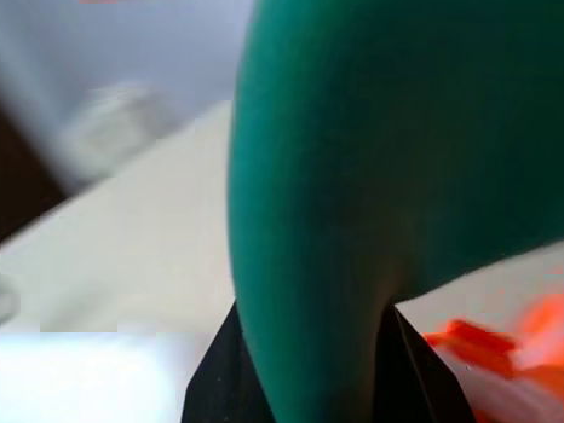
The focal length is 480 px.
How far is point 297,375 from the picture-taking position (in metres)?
0.061

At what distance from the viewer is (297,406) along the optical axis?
0.198ft

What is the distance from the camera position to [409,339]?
0.071 metres

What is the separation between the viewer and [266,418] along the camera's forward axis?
0.058m

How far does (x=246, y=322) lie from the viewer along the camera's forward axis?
0.203 feet

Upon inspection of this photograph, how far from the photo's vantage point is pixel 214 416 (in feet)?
0.194

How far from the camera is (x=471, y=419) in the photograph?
0.063 metres

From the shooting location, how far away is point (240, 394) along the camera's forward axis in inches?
2.37

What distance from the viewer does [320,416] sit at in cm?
6.1
